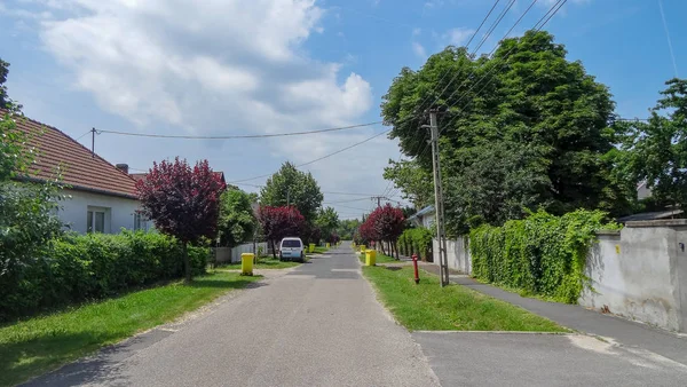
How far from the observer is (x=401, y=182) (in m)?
55.3

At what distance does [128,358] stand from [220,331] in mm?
2377

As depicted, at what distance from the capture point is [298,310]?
1244 centimetres

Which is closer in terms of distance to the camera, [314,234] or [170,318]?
[170,318]

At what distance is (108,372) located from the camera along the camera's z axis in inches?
261

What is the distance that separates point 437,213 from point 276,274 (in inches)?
424

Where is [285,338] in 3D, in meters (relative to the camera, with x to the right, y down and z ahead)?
(-1.00, 2.51, 8.93)

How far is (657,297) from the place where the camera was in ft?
31.8

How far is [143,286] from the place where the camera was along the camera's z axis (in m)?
17.6

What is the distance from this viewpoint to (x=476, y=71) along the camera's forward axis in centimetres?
2839

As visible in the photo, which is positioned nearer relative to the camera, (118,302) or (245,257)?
(118,302)

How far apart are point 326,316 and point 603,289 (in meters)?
6.32

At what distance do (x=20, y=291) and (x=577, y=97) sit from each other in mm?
27519

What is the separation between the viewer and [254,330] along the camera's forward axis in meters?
9.73

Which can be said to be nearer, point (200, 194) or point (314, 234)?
point (200, 194)

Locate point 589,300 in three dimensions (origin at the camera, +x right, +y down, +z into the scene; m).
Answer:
(5.92, 2.58, 12.42)

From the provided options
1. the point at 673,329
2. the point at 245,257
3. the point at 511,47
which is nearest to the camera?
the point at 673,329

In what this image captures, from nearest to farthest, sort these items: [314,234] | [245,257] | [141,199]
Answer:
[141,199] < [245,257] < [314,234]

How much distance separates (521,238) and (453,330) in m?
6.90

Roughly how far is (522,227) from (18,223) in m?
13.3

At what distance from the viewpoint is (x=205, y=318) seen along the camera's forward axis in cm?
1127

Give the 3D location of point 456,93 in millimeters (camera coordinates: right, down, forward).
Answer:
(6466, -5744, 29547)

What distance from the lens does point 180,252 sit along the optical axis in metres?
21.7
